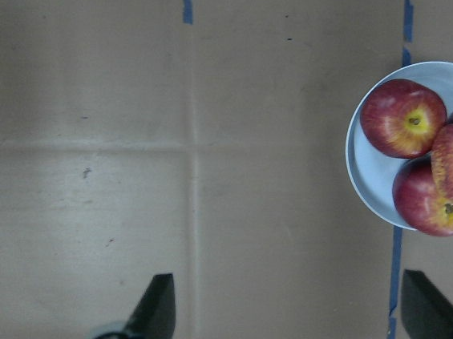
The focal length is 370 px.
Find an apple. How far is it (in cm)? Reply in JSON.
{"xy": [403, 115], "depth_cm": 33.3}
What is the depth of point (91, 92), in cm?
39.7
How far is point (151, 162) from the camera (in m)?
0.408
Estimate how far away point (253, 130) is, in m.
0.405
